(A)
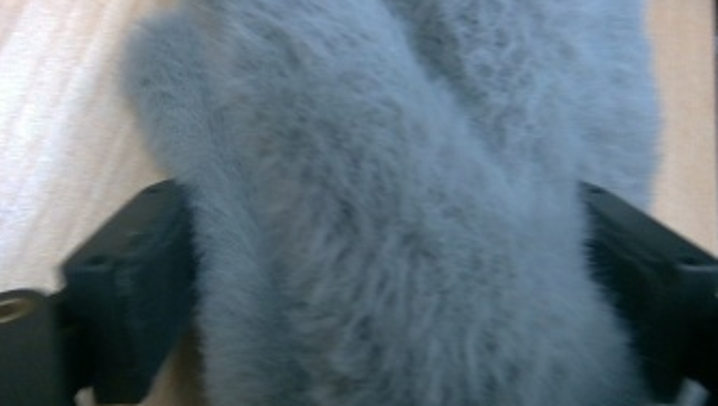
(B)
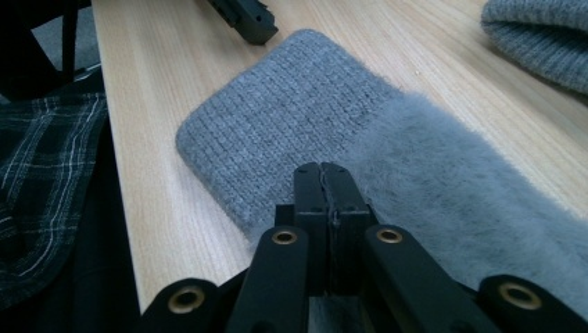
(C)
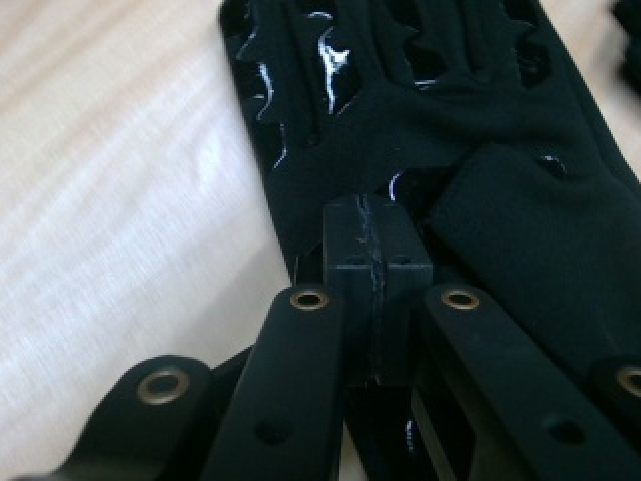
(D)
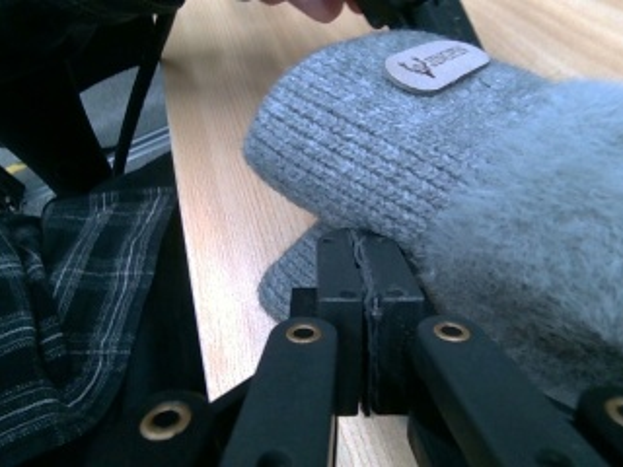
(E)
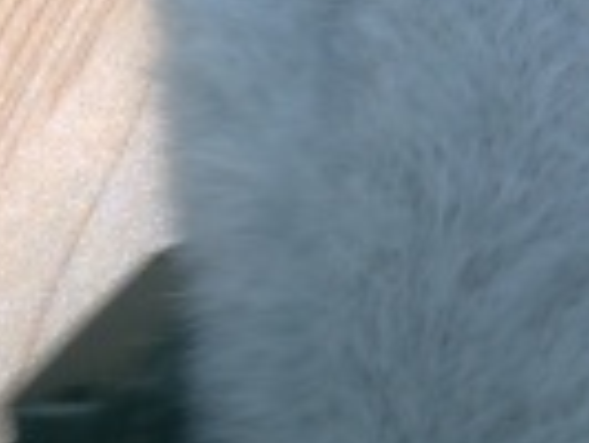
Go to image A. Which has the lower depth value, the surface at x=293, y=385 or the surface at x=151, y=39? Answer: the surface at x=293, y=385
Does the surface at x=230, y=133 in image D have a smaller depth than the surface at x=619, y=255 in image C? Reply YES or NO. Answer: NO
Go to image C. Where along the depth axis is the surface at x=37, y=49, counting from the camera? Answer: approximately 12.8 centimeters
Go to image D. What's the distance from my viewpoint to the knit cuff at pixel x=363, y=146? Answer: approximately 11.6 centimeters
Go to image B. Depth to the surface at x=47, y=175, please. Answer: approximately 20.8 centimeters
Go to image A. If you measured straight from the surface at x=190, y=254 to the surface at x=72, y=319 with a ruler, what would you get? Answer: approximately 2.2 centimeters
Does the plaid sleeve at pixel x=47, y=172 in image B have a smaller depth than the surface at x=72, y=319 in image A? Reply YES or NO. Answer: NO
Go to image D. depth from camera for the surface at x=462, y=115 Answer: approximately 11.3 centimeters
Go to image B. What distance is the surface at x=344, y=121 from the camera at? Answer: approximately 12.8 centimeters
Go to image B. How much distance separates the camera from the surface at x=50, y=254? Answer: approximately 18.9 centimeters
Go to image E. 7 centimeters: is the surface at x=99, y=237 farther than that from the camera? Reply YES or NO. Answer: YES
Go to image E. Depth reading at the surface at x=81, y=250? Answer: approximately 11.9 centimeters
